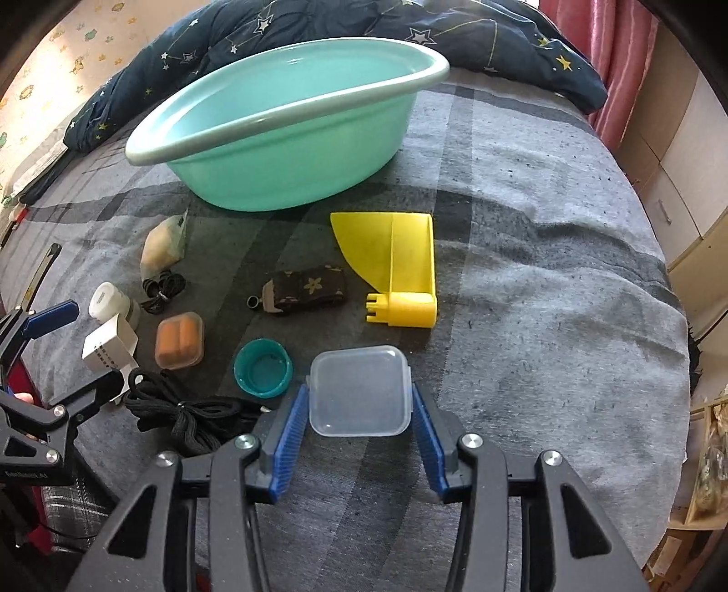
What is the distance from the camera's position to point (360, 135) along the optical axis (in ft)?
0.463

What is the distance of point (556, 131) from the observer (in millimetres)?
243

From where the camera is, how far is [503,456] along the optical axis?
0.068 meters

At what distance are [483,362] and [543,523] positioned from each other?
9.5 cm

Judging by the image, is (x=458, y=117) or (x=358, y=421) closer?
(x=358, y=421)

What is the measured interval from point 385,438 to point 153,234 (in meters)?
0.217

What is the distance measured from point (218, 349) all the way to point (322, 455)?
0.082 m

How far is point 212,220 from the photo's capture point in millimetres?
184

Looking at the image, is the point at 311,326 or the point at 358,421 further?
the point at 311,326

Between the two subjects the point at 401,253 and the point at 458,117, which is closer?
the point at 401,253

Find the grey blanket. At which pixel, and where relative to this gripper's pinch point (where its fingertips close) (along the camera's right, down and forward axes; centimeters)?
[546,319], offset (10.8, -3.4, 0.8)

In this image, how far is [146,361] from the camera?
0.456ft

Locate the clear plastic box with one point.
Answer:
(360, 390)

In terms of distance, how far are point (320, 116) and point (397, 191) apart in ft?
0.317

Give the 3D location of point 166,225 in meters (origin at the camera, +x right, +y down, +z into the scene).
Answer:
(-0.150, -0.069, 0.170)

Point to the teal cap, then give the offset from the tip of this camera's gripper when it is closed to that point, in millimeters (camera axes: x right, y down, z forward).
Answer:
[263,368], offset (-52, -9, 9)

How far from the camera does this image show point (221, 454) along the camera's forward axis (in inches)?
2.72

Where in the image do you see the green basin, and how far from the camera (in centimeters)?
(282, 132), 11.9 centimeters

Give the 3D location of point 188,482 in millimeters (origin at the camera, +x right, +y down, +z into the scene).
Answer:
(-51, 49, 60)

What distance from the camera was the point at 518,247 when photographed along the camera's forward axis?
0.544ft

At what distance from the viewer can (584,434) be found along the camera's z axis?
10.6 centimetres
